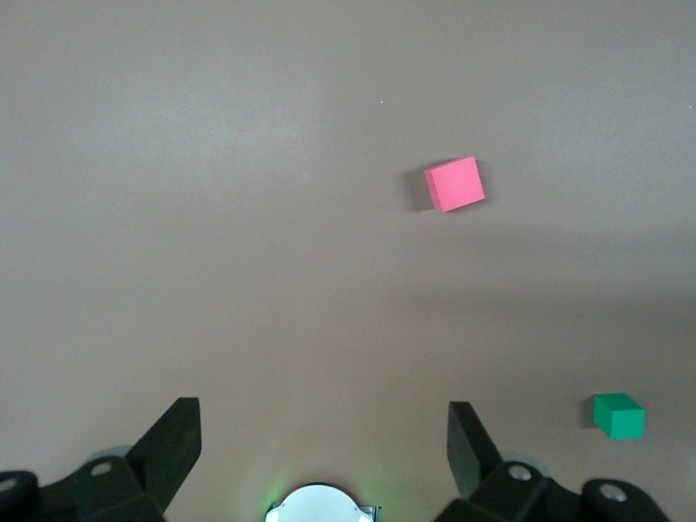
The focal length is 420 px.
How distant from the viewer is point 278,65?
58.8 centimetres

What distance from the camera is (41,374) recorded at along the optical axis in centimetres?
69.8

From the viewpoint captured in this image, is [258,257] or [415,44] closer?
[415,44]

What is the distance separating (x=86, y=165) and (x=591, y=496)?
2.369ft

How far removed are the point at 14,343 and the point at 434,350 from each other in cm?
68.6

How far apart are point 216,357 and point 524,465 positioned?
641mm

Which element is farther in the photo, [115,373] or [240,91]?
[115,373]

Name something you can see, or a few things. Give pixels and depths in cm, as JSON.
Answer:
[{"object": "pink cube", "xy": [454, 182], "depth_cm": 56.2}, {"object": "green cube", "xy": [620, 415], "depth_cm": 63.9}]

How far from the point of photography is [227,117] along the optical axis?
605mm

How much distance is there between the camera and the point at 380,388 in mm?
691

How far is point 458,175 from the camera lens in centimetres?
56.0

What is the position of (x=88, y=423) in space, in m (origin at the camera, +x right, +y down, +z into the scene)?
(-0.451, 0.271, 0.717)

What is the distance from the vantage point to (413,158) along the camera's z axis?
61.2 cm

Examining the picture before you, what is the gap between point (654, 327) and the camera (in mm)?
660

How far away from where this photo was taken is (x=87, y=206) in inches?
25.03

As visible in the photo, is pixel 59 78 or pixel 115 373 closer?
pixel 59 78

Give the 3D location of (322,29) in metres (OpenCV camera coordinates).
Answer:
(-0.040, -0.325, 0.577)

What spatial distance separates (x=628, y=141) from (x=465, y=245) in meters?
0.271
